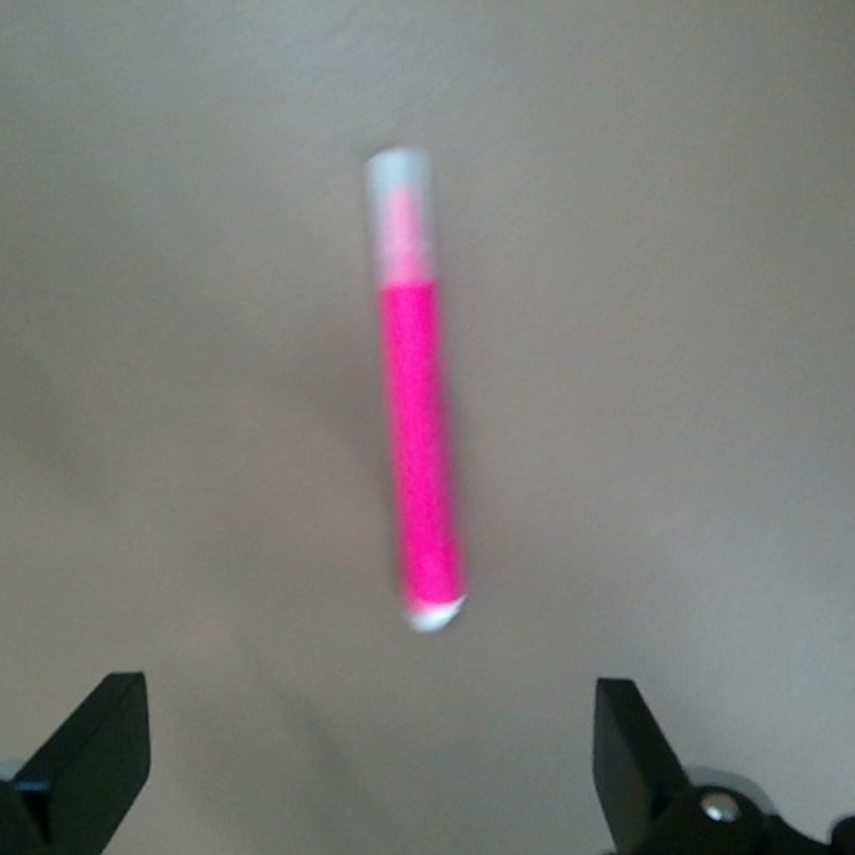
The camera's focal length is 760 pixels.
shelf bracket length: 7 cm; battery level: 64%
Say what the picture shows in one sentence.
The picture shows a bright pink, pen-like object lying on a plain grey surface, with black gripper fingers at the bottom corners.
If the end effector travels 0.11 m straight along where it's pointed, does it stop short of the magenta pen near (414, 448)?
no
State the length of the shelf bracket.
The shelf bracket is 7 cm long.
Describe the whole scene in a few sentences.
A slim, bright pink pen-like object with a translucent cap-like end and a white tip at the other end lies on a plain greyish surface. The two black fingers of a gripper show at the lower left and lower right corners, and the picture is slightly blurry.
